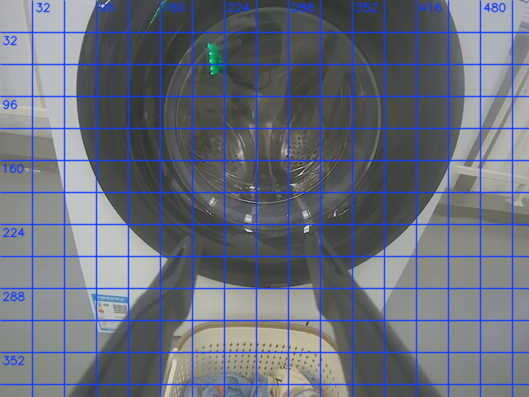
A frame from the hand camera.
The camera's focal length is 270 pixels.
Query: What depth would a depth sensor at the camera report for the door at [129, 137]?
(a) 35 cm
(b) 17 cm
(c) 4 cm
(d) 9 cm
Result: a
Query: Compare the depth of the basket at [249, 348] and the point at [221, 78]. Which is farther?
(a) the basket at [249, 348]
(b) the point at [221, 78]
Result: a
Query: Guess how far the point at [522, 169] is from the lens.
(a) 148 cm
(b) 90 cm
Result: a
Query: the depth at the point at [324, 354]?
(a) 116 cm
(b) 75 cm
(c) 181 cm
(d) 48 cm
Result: d
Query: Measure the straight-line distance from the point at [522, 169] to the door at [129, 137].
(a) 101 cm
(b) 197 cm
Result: b
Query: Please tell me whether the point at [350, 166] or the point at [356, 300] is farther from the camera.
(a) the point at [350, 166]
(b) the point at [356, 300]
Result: a
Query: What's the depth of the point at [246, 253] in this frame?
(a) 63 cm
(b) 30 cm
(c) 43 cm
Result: c
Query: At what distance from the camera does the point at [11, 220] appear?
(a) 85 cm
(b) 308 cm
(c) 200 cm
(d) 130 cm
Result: a
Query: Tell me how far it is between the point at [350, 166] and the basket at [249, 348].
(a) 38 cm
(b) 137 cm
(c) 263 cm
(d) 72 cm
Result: a
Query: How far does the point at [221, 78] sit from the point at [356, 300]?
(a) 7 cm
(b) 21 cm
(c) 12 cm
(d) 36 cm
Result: d
